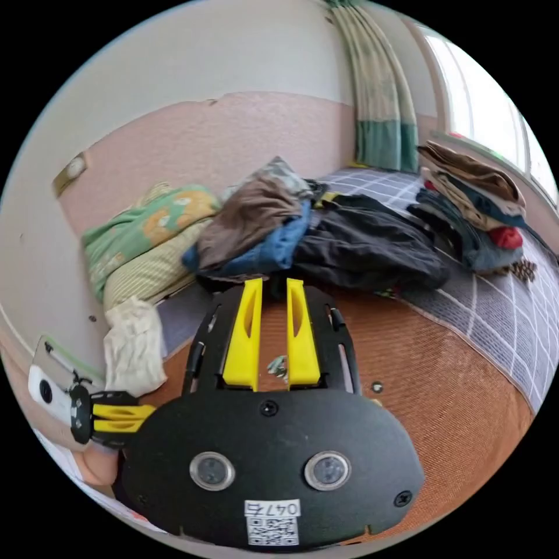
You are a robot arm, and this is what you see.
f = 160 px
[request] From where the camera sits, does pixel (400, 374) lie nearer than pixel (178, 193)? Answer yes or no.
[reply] Yes
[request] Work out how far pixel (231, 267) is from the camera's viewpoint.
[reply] Approx. 13.4 in
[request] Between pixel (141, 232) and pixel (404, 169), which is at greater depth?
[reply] Pixel (404, 169)
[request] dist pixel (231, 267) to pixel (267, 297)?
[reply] Approx. 4.6 in
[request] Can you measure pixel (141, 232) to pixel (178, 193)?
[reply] Approx. 8.4 in
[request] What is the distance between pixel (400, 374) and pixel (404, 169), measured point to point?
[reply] Approx. 70.6 in
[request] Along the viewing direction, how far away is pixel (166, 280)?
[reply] Approx. 17.7 in
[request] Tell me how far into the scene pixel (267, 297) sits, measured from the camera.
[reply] Approx. 15.7 in
